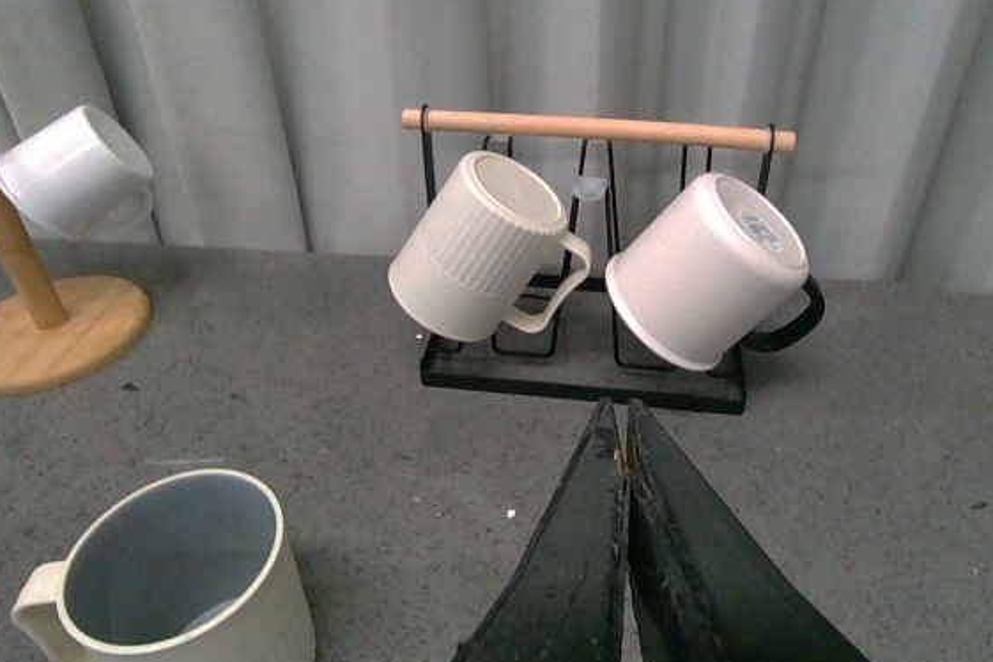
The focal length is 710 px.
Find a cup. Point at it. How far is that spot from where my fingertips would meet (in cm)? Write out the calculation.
Where the fingertips would meet: at (599, 416), depth ≈ 10.0 cm
Cup: at (179, 585), depth ≈ 31.8 cm
Forward = object depth − fingertip depth = 31.8 − 10.0 = 21.8 cm
Right of the fingertips ≈ -17.4 cm
Down from the fingertips ≈ 12.6 cm
Straight-line distance = √(forward² + right² + down²) = √(21.8² + (-17.4)² + 12.6²) = 30.6 cm
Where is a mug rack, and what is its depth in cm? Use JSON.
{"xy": [585, 356], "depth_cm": 52.1}
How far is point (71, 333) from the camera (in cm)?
52.8
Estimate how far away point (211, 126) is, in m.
0.576
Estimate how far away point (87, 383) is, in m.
0.498
